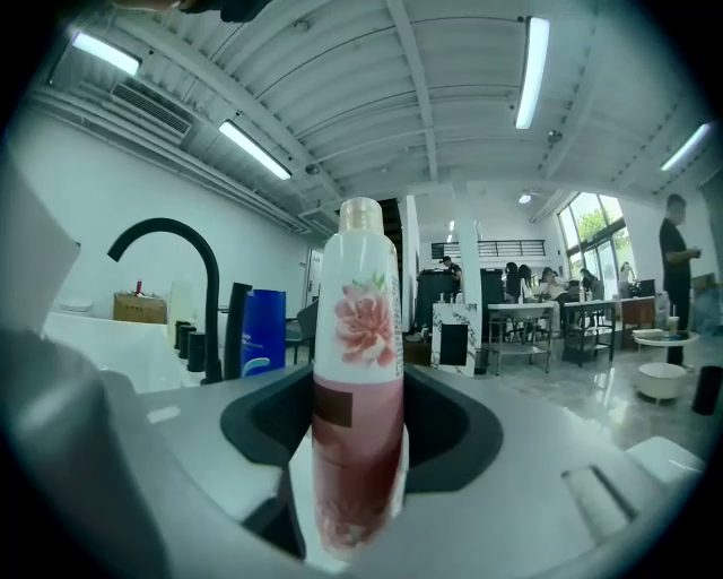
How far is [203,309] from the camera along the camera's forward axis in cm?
215.8

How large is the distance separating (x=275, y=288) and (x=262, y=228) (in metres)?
1.336

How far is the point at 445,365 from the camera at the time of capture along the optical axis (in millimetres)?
1545

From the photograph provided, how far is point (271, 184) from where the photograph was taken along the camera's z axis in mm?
2693

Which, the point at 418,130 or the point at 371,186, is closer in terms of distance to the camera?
the point at 418,130

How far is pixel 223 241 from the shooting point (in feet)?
8.095

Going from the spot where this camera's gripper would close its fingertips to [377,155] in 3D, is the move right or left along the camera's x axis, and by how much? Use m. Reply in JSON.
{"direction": "right", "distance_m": 0.233}

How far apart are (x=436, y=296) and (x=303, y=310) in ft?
5.823

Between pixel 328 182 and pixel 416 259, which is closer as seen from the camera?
pixel 328 182

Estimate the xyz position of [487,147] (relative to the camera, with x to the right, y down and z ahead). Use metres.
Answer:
(1.718, -1.884, 1.642)

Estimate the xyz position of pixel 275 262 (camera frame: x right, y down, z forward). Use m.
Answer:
(-1.965, -0.491, 3.583)

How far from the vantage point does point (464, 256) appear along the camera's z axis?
6.690 feet

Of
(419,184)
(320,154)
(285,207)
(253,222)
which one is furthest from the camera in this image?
(285,207)

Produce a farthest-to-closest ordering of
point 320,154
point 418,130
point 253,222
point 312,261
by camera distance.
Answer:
point 312,261 > point 253,222 > point 320,154 > point 418,130

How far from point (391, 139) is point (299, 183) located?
1781 mm

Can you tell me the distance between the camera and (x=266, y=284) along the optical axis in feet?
11.056

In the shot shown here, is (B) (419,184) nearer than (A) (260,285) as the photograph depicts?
Yes

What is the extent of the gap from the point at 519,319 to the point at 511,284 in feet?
2.451

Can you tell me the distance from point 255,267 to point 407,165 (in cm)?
333.0

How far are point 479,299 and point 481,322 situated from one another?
0.437 m

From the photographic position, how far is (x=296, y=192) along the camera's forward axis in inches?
113.73

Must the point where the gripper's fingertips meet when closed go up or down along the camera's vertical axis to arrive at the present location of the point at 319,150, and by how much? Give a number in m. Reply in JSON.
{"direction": "up", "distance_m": 1.986}

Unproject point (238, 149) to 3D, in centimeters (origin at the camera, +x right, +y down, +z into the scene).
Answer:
(-182.2, -199.2, 178.9)

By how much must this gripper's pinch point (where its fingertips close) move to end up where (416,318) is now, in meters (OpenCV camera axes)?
(0.796, 0.440, 2.302)

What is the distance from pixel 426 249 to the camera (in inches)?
285.20

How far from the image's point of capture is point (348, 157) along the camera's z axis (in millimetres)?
2199

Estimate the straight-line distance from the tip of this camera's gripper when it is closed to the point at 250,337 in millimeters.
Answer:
120
